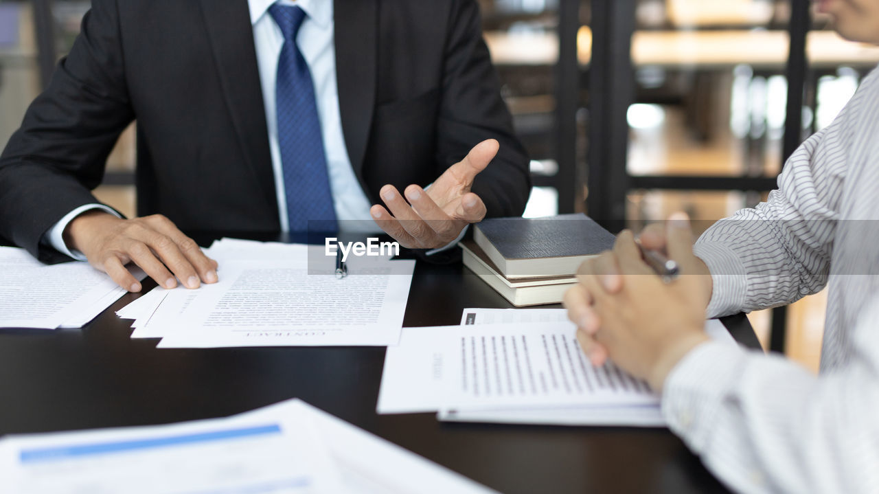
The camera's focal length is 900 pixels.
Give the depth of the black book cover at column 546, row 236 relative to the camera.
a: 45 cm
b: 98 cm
b: 98 cm
